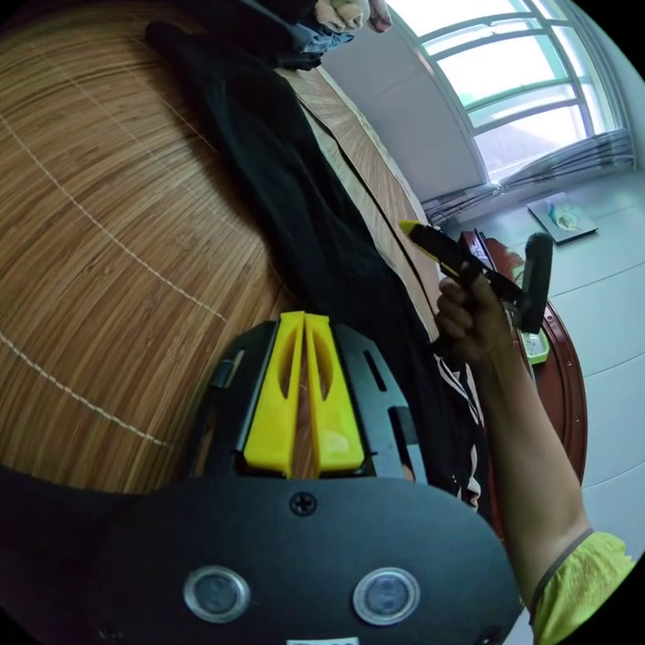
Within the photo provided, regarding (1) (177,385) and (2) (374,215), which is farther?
(2) (374,215)

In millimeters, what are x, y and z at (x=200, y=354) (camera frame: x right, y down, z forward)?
(-61, 16, 107)

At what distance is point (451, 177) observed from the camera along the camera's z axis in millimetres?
1785

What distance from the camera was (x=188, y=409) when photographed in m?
0.096

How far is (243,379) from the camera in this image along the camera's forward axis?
0.269 feet

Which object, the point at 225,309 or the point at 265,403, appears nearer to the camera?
the point at 265,403

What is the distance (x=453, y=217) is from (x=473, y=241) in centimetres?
56.2

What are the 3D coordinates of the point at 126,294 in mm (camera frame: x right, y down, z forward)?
(-89, -13, 83)

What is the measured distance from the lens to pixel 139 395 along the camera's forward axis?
7.9 cm

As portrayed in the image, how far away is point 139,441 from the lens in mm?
73

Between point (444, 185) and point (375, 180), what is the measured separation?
6.348 feet

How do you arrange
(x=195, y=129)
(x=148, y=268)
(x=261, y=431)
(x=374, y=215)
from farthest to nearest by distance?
(x=374, y=215), (x=195, y=129), (x=148, y=268), (x=261, y=431)

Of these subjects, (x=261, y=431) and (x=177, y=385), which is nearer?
(x=261, y=431)

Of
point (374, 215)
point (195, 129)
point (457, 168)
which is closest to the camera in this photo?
point (195, 129)

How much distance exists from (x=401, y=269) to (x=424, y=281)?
216mm

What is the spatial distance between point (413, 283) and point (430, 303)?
0.162 metres

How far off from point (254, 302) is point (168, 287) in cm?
5.4

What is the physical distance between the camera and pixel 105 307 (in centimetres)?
7.4

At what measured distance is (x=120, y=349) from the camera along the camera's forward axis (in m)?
0.077

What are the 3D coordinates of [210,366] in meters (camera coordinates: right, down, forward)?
(-0.058, 0.023, 0.111)

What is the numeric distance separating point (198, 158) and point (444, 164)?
2.370 m

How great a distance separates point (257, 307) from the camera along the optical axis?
0.474 feet

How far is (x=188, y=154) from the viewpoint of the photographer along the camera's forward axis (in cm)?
12.2
